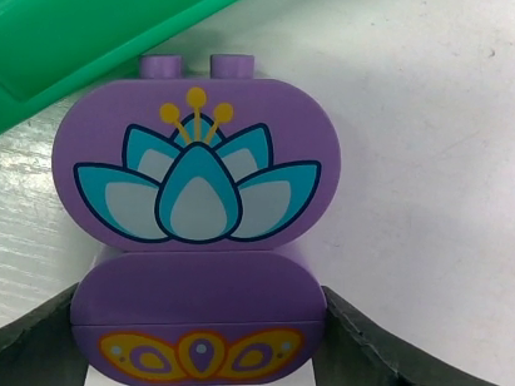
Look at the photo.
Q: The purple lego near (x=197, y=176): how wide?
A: 5.4 cm
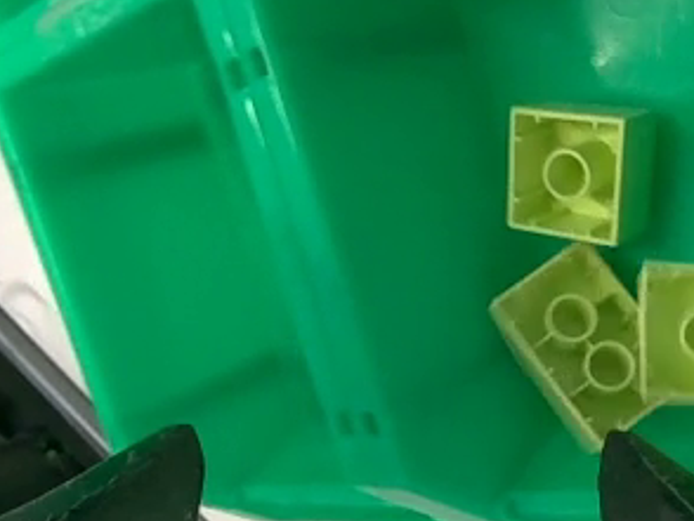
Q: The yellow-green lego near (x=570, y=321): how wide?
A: 3.3 cm
